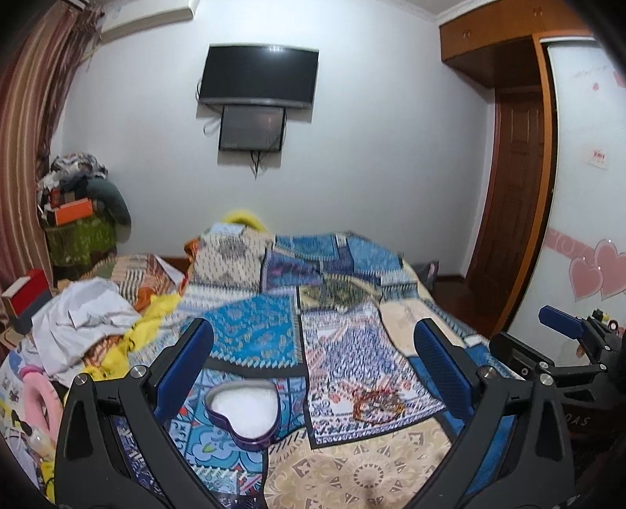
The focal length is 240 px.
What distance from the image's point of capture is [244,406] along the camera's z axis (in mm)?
255

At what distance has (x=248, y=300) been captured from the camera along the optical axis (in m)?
0.538

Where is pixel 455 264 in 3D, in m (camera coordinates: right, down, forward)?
(1.434, 0.124, 2.137)

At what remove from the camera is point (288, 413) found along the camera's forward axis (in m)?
0.272

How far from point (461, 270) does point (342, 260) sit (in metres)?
1.924

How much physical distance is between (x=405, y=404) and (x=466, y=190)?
7.213 feet

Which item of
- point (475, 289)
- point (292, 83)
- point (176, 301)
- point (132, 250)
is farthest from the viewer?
point (475, 289)

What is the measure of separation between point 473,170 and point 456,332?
2.034 meters

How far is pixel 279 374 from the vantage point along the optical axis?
34.6 centimetres

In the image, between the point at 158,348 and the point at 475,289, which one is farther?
the point at 475,289

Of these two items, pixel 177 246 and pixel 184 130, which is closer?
pixel 184 130

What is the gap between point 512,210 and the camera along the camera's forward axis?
4.837 ft

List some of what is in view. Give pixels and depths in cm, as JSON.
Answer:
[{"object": "bed", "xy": [411, 313], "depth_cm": 51.7}]

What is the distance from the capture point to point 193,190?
1.437 m

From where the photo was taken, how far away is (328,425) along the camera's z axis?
8.97 inches

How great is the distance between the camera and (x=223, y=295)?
2.126ft

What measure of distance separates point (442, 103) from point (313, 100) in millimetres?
1138

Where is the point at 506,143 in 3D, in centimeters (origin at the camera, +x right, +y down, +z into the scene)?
(173.8, -98.9, 147.7)
